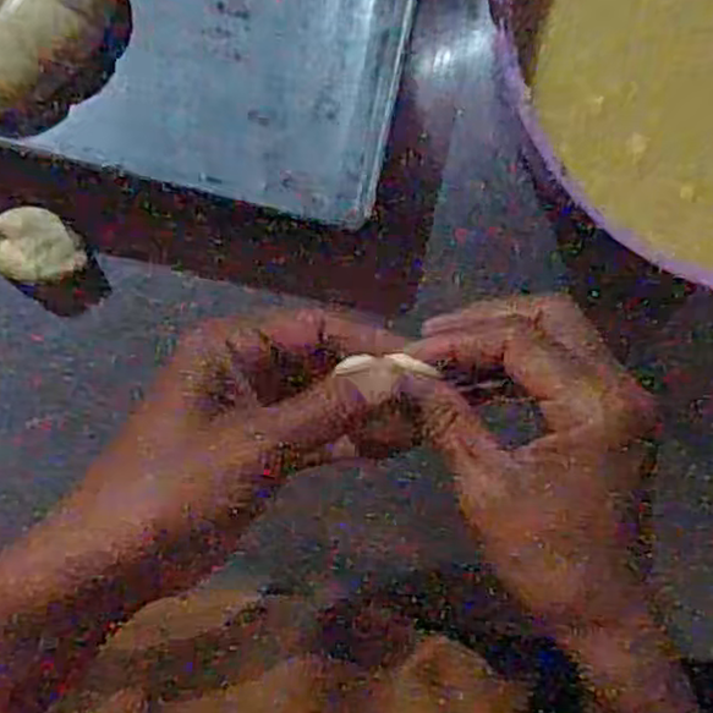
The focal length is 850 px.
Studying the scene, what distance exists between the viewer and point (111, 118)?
1.583ft

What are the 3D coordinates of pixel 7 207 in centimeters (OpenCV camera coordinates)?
(-18.5, -7.9, 46.7)

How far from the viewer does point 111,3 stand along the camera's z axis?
48.2 cm

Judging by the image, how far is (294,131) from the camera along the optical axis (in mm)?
505

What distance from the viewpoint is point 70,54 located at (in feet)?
1.56

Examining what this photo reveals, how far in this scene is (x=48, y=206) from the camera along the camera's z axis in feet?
1.55

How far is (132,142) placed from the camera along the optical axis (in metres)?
0.48

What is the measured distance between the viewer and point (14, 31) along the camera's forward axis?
461 mm

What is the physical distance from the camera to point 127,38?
0.49m

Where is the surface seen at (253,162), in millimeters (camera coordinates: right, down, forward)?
(-59, -111, 500)

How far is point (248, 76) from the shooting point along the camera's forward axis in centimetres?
50.2
